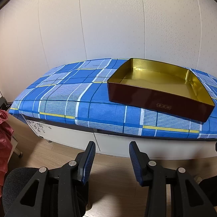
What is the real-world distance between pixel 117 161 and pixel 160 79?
19.06 inches

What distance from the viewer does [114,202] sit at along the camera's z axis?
346mm

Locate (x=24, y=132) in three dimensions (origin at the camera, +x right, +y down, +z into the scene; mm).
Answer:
(-877, 224, 780)

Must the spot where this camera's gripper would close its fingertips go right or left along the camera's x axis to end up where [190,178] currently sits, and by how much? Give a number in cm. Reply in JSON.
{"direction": "right", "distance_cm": 6.0}

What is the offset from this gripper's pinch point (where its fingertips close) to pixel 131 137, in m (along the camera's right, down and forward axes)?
(0.077, 0.057, 0.214)

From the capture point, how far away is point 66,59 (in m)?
0.702

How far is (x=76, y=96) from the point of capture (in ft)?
0.980

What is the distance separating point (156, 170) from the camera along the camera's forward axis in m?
0.065

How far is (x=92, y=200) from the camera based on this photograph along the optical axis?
1.174ft

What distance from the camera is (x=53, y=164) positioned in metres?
0.533

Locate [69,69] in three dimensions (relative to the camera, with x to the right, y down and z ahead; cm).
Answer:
(-24.1, -24.6, 56.9)

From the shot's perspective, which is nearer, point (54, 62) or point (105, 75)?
point (105, 75)

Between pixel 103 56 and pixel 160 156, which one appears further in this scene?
pixel 103 56

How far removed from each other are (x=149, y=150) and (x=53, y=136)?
503 millimetres

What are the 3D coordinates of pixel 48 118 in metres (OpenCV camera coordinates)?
(-0.208, 0.033, 0.314)

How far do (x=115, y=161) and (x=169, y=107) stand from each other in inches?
18.34

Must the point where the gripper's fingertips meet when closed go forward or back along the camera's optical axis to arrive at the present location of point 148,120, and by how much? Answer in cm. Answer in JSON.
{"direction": "forward", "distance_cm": 10.4}

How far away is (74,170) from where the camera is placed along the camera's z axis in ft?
0.240

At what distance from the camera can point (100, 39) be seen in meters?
0.569

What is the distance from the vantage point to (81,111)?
10.90 inches

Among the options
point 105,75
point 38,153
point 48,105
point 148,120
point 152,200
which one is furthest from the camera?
point 38,153

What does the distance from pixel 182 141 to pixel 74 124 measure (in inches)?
14.85

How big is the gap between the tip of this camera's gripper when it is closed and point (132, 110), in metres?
0.133

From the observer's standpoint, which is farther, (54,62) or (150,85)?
(54,62)

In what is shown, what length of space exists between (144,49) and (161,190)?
69.1 cm

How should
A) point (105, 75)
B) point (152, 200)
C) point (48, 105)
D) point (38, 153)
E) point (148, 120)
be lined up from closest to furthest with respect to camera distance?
point (152, 200) → point (148, 120) → point (48, 105) → point (105, 75) → point (38, 153)

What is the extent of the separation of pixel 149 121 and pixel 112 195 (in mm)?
435
